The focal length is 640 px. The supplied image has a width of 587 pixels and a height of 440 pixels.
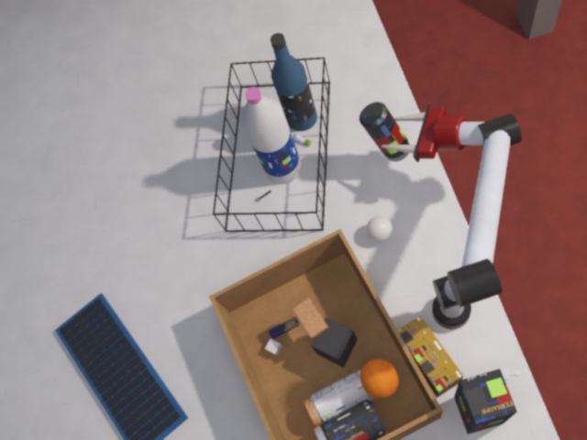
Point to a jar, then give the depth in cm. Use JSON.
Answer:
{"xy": [383, 129], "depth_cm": 130.2}

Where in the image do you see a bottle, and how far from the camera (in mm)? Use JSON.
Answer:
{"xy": [292, 87], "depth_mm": 1386}

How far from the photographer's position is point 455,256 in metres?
1.363

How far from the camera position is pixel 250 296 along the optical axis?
4.518 ft

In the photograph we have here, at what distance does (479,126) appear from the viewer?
1216mm

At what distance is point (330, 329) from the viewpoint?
125.9cm

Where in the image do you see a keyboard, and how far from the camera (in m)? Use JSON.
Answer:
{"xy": [120, 373], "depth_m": 1.377}

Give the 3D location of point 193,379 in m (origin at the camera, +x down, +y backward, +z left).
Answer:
(0.338, -1.361, 0.213)

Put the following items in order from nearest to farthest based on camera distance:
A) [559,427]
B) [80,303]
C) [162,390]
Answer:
[162,390] < [80,303] < [559,427]

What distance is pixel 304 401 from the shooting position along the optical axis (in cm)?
125.1

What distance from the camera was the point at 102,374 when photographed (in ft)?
4.539

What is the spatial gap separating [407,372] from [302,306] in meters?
0.252

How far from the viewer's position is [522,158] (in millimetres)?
2136

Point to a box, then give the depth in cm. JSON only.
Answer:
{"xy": [335, 343], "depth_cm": 124.7}

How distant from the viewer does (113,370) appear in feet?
4.535

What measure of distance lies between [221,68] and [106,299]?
0.657 m

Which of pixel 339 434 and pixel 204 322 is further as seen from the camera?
pixel 204 322

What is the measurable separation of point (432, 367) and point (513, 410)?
19.5 cm

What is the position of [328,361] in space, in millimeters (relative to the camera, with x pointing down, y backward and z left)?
(292, -1321, -73)

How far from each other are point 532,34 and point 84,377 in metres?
1.870
